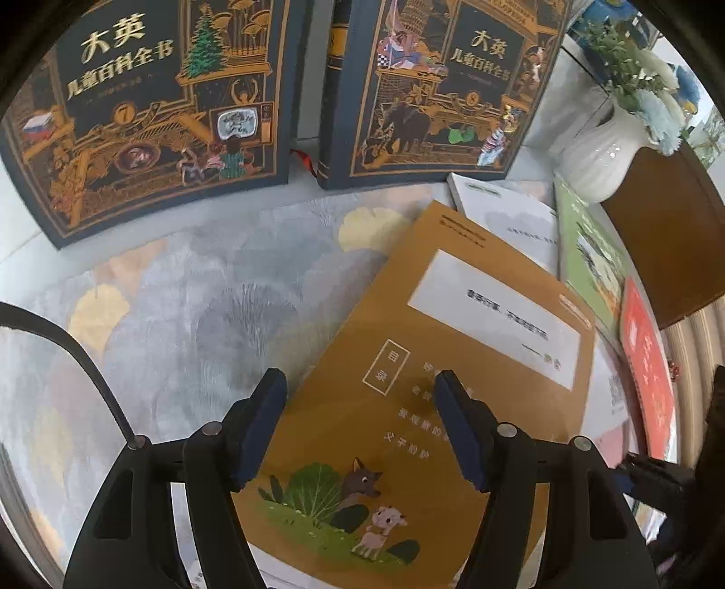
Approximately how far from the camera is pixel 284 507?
9.0 cm

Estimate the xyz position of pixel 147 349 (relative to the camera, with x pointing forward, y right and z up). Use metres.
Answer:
(0.114, -0.110, -0.024)

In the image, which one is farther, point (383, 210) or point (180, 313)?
point (383, 210)

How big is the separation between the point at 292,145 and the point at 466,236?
12.5 centimetres

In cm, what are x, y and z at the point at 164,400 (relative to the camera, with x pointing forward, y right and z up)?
(10.6, -9.5, -4.8)

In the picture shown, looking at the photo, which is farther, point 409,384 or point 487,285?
point 487,285

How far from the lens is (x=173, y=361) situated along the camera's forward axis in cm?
11.5

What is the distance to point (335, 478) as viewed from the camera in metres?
0.099

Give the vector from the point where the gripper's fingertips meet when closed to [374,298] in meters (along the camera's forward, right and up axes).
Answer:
(0.008, 0.008, 0.037)

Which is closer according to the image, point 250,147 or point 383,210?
point 250,147

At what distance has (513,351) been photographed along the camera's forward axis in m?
0.135

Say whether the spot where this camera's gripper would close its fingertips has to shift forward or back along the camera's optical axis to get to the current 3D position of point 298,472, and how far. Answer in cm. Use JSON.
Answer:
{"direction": "back", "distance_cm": 3.3}

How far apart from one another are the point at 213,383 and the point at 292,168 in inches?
5.90

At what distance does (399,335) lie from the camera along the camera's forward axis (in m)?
0.131

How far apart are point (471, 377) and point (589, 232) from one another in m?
0.269

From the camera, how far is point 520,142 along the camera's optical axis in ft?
0.671

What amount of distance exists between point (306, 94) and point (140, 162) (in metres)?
0.104

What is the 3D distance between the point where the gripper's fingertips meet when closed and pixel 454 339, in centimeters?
5.1

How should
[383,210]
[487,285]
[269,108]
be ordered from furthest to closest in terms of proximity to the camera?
[383,210] → [487,285] → [269,108]

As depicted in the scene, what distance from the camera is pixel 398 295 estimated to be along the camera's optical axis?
14.1cm

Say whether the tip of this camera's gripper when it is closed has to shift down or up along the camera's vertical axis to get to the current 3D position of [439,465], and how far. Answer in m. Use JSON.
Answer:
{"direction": "down", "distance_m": 0.039}

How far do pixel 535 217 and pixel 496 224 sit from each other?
6.5cm

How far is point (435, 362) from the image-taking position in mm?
127

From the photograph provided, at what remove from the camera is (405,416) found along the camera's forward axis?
0.115 m

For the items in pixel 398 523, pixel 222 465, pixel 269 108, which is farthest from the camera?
pixel 269 108

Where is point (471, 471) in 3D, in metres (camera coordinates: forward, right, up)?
(0.070, 0.035, -0.052)

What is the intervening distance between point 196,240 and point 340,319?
9.9cm
